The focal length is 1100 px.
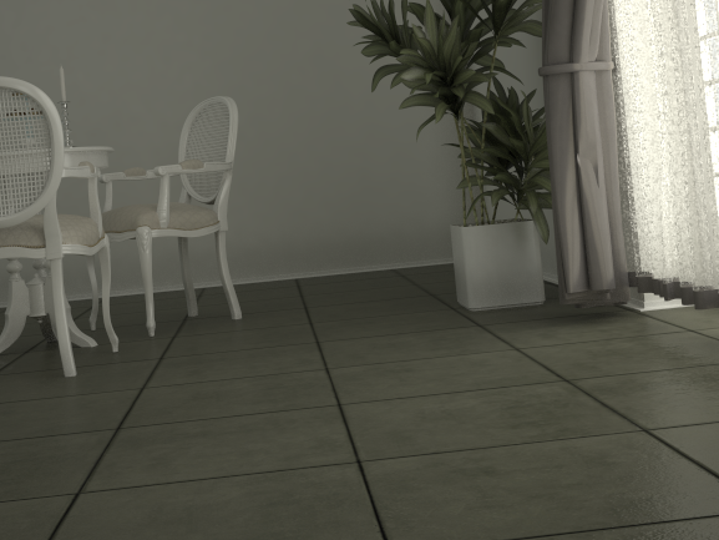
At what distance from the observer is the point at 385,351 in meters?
3.83

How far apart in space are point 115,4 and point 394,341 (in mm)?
3857

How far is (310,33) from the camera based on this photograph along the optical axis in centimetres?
702

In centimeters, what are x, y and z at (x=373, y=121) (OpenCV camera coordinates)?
(9, -96, 710)

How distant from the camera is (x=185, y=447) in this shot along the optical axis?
2.67 meters

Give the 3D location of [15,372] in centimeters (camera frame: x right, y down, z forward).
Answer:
(-127, 37, 413)

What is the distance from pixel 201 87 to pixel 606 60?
3.57 m

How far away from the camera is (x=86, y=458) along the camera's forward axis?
264 cm

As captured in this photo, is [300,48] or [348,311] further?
[300,48]

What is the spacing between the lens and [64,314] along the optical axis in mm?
3916

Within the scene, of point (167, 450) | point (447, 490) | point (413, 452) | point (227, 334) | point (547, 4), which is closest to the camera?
point (447, 490)

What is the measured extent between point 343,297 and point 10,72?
9.22 ft

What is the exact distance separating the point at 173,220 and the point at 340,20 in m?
2.67

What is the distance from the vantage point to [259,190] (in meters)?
7.07

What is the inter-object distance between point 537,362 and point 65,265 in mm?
4378

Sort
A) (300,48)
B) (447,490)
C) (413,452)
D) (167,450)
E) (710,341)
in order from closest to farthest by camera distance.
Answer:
(447,490)
(413,452)
(167,450)
(710,341)
(300,48)

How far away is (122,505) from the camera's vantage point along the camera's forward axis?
221 centimetres

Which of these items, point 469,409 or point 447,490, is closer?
point 447,490

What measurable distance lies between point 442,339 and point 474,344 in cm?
20

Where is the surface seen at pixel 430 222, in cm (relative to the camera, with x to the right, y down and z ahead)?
(46, -31, 718)

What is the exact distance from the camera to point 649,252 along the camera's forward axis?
3945 millimetres

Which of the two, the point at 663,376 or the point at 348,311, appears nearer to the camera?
the point at 663,376

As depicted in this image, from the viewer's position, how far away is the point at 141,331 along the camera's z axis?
505 centimetres
